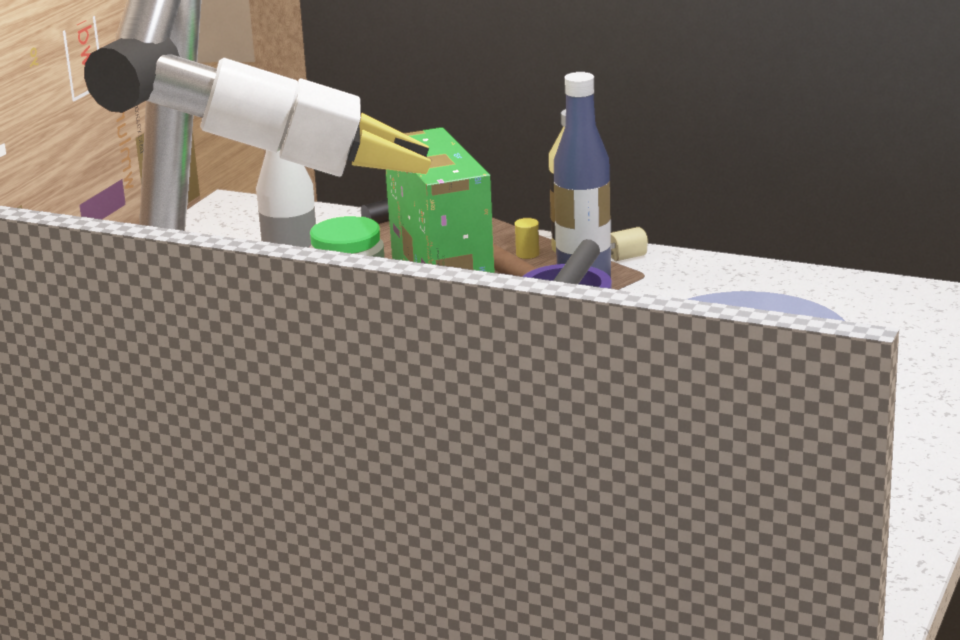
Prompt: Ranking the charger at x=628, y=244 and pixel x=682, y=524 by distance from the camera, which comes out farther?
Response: The charger at x=628, y=244 sits farther back.

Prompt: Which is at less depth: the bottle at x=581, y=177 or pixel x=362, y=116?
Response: Pixel x=362, y=116 is closer to the camera.

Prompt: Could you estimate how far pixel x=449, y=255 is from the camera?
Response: Depth: 6.1 ft.

